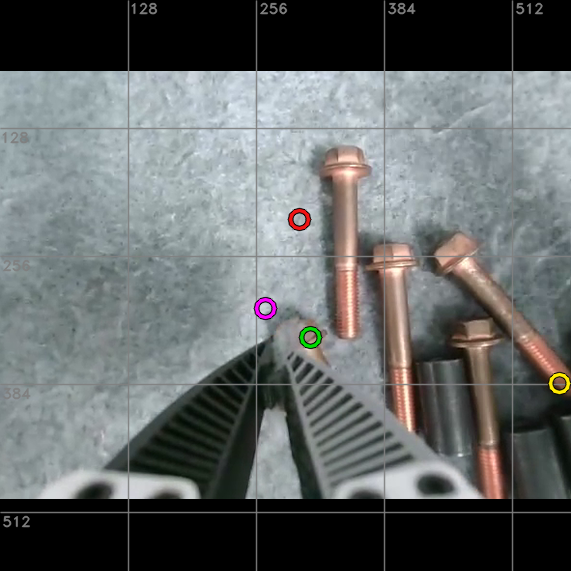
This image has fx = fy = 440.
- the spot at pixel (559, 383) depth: 160 millimetres.
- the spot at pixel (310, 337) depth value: 167 millimetres.
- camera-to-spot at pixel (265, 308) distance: 176 millimetres.
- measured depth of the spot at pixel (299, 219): 179 millimetres.
